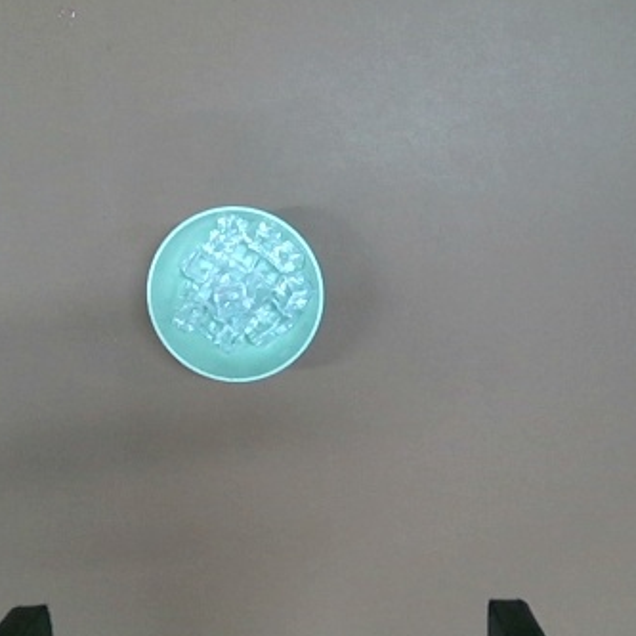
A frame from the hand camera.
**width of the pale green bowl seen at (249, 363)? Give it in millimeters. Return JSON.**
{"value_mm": 135}

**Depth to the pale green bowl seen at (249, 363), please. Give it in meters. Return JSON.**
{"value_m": 0.591}

